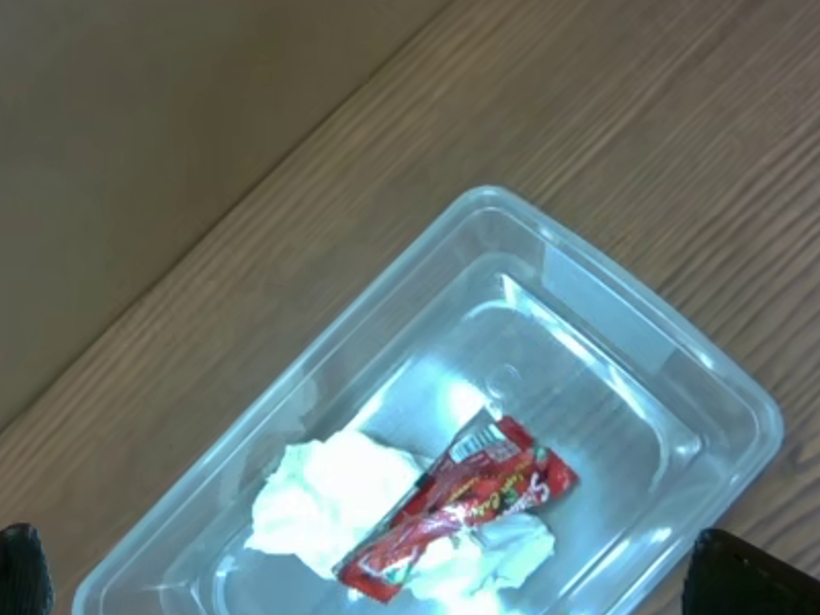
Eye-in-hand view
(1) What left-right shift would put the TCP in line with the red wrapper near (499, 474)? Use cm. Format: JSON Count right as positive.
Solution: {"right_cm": 7.2}
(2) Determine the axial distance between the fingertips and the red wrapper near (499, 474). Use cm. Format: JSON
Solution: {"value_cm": 22.3}
